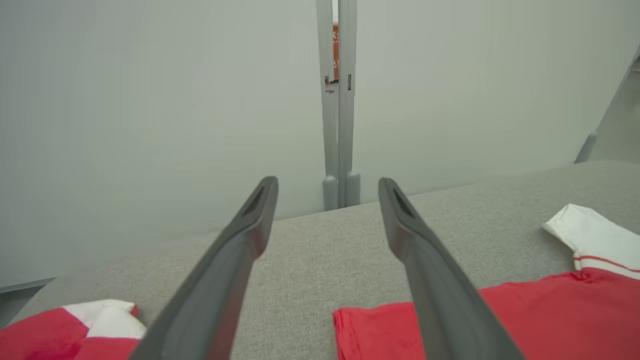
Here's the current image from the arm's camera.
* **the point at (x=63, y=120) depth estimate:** 45.7 centimetres
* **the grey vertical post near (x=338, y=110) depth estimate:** 58.2 centimetres
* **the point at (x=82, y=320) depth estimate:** 21.6 centimetres
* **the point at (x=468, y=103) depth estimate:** 64.5 centimetres
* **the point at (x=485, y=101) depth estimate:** 65.5 centimetres
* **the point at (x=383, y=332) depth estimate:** 20.7 centimetres
